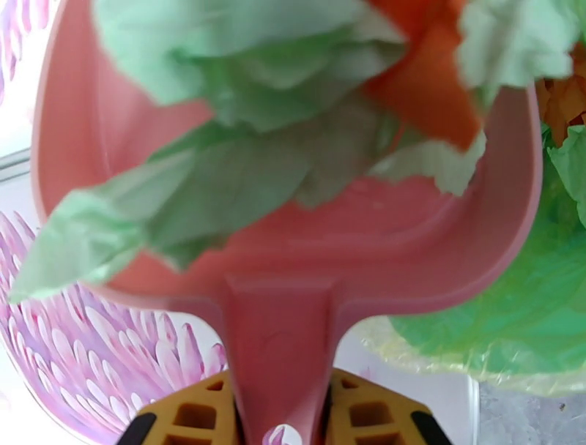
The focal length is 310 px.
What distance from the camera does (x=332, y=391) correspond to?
0.075m

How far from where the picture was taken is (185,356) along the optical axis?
0.352 meters

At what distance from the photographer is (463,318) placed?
0.479 ft

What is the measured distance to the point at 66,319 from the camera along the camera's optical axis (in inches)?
12.39

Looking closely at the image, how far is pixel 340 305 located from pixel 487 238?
1.78 inches

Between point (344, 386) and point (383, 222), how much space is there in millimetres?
51

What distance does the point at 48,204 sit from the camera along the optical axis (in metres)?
0.063

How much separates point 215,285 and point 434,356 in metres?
0.111

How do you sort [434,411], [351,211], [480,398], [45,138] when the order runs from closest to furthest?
1. [45,138]
2. [351,211]
3. [480,398]
4. [434,411]

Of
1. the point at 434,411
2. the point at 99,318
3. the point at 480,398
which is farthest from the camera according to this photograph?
the point at 434,411

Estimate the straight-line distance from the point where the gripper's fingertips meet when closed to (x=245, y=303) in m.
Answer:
0.042

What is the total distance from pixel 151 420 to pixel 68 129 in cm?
8.6

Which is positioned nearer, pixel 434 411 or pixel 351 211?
pixel 351 211

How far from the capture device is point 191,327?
1.192 ft

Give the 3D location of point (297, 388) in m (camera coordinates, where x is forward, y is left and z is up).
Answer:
(0.066, -0.003, -0.038)

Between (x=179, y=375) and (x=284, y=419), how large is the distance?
33.7cm

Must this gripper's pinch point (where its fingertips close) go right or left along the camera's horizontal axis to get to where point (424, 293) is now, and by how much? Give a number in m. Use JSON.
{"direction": "right", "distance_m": 0.029}

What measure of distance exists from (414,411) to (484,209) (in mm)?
60

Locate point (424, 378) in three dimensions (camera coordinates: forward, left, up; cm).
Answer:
(42.1, -22.7, -24.4)

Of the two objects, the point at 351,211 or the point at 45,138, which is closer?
the point at 45,138

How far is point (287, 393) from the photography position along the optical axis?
67 mm

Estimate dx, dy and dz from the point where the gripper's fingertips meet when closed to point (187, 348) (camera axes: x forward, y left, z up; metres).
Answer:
(0.265, 0.127, -0.103)

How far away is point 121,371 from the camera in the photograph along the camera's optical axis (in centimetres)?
32.2

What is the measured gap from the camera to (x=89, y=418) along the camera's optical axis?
0.944 feet

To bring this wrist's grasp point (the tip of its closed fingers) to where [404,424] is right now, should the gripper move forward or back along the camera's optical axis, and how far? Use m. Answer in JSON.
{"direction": "back", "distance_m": 0.030}

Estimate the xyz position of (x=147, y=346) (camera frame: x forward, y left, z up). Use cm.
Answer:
(34.1, 17.6, -14.9)
